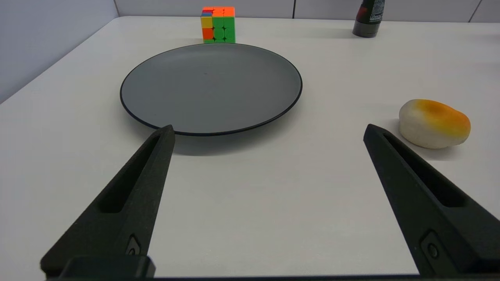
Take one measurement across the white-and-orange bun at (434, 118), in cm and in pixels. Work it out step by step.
Physical size ≈ 4.9 cm
Opposite edges: (426, 148), (440, 102)
Size in pixels = √((440 - 426)² + (148 - 102)²) = 48 px
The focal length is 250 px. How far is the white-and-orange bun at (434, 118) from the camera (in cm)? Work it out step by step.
Depth = focal length × physical size / size in pixels = 250 × 4.9 / 48 = 25.5 cm
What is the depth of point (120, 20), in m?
0.556
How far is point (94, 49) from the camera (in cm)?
43.9
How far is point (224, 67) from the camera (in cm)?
37.3
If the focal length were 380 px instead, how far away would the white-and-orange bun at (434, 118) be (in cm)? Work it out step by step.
Depth = focal length × physical size / size in pixels = 380 × 4.9 / 48 = 38.8 cm
